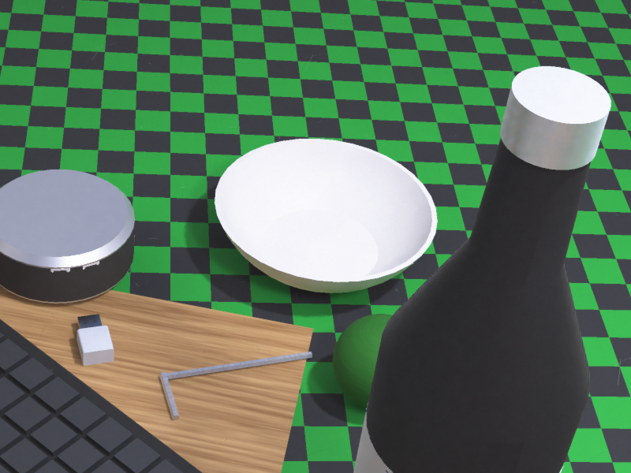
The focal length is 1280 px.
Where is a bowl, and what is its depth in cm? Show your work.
Pixel: (325, 214)
Opposite edges: (216, 199), (435, 233)
Size in pixels = sqrt((435 - 216)^2 + (233 - 199)^2) = 222 px
Actual size: about 12.9 cm
Distance from the camera = focal length * actual size / size in pixels = 1280 * 12.9 / 222 = 74.4 cm
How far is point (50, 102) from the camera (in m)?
0.860
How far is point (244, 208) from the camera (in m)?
0.773
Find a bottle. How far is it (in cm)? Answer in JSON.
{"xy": [498, 309], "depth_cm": 41.5}
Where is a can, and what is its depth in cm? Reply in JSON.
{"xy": [64, 236], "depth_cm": 70.7}
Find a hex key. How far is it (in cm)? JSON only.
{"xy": [221, 369], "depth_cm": 68.9}
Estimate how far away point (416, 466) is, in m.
0.448
